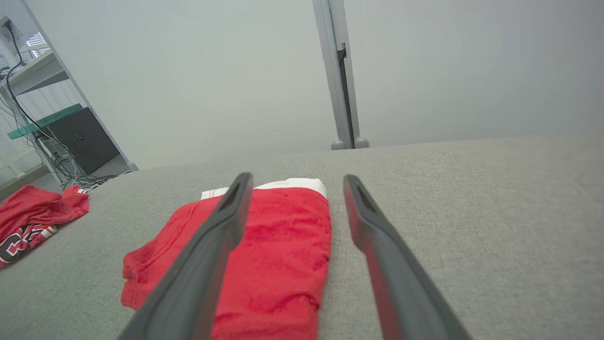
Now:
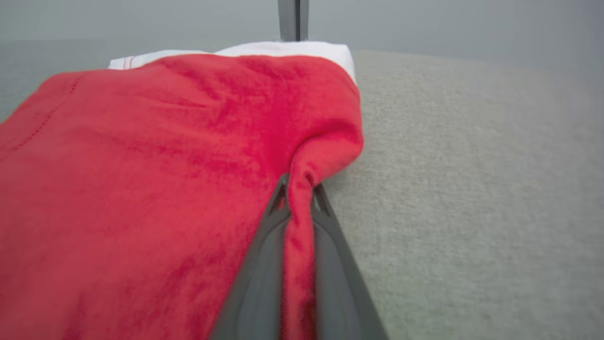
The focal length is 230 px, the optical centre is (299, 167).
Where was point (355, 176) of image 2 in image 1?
[420, 228]
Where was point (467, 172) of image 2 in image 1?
[494, 218]
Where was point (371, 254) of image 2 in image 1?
[439, 268]
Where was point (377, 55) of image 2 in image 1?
[418, 149]
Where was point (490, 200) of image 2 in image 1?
[512, 233]
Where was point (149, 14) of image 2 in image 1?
[246, 138]
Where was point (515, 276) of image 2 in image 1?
[534, 274]
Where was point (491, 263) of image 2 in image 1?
[517, 268]
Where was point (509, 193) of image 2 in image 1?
[526, 227]
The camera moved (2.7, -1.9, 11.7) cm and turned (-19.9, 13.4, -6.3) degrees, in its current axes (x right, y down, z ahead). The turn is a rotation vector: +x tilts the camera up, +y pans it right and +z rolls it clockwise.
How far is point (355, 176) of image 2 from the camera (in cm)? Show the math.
Same point in image 1: (420, 228)
Lens distortion: small
Corrected for the turn = (420, 228) rotated by (19.9, -13.4, 6.3) degrees = (352, 153)
Disparity in y = 153 - 176 = -23 px
Pixels from centre = 153 - 167 = -14 px
Depth = (focal length · move down - pixels from centre · move ahead) / disparity = (230 · (-1.9) - (-14) · 11.7) / (-23) = (-437 - (-163.8)) / (-23) = -273.2 / (-23) = 11.9 cm
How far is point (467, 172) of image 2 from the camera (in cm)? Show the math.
Same point in image 1: (494, 218)
Lens distortion: too large to triangulate
Depth ≈ 13.3 cm
